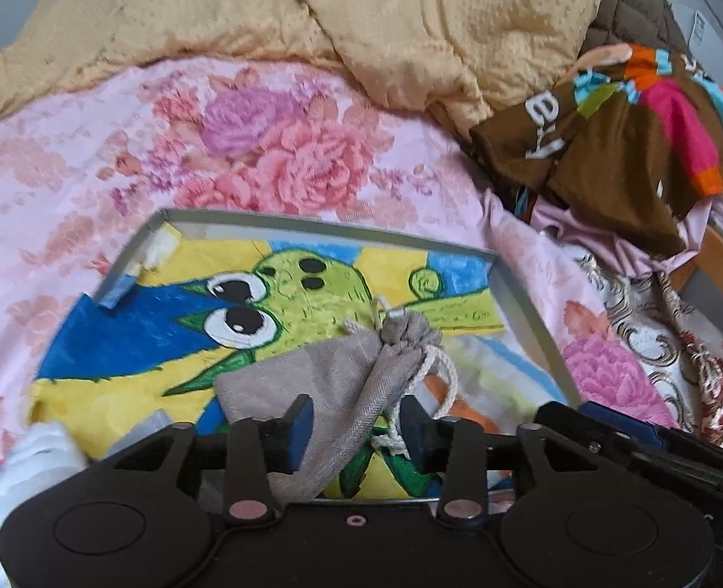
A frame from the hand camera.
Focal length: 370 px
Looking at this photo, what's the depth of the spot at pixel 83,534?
The camera sees the spot at pixel 83,534 at a depth of 39 millimetres.

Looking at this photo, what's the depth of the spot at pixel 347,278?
The camera sees the spot at pixel 347,278 at a depth of 329 millimetres.

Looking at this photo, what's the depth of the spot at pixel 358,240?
The camera sees the spot at pixel 358,240 at a depth of 354 millimetres.

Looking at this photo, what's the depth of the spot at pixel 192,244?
The camera sees the spot at pixel 192,244 at a depth of 317 millimetres.

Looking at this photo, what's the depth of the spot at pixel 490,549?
The camera sees the spot at pixel 490,549 at a depth of 47 millimetres.

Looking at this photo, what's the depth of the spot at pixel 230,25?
The camera sees the spot at pixel 230,25 at a depth of 399 millimetres.

